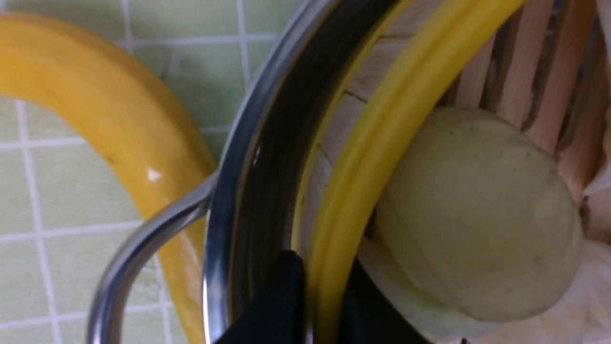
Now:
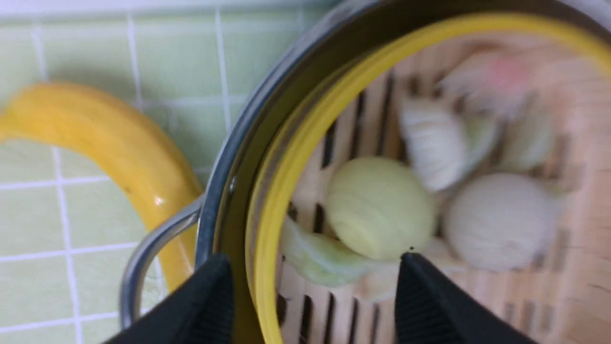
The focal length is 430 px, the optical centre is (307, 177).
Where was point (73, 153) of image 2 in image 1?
[42, 106]
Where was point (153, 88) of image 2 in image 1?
[147, 22]
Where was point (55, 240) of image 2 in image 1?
[22, 219]
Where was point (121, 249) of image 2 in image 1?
[108, 231]
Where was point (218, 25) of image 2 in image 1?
out of view
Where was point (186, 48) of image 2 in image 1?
out of view
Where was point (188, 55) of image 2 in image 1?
out of view
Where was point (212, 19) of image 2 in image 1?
out of view
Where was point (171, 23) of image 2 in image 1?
out of view
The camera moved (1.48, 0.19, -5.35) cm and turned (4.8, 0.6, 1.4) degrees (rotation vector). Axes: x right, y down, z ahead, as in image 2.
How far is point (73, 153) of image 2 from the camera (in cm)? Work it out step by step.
Same point in image 1: (42, 106)
Lens distortion: small
With the camera's turn undone = (42, 106) rotated by (-4.8, -0.6, -1.4) degrees = (37, 149)
Disparity in x = 37 - 73 = -36 px
Pixels from centre = 37 - 307 = -270 px
Depth = (focal length * move right - pixels from centre * move ahead) / disparity = (430 * 1.48 - (-270) * (-5.35)) / (-36) = (636.4 - 1444.5) / (-36) = -808.1 / (-36) = 22.4 cm
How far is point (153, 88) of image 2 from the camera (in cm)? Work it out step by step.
Same point in image 1: (147, 22)
Lens distortion: small
With the camera's turn undone = (147, 22) rotated by (-4.8, -0.6, -1.4) degrees = (143, 65)
Disparity in y = 65 - 88 = -23 px
Pixels from centre = 65 - 177 = -112 px
Depth = (focal length * move down - pixels from centre * move ahead) / disparity = (430 * 0.19 - (-112) * (-5.35)) / (-23) = (81.7 - 599.2) / (-23) = -517.5 / (-23) = 22.5 cm
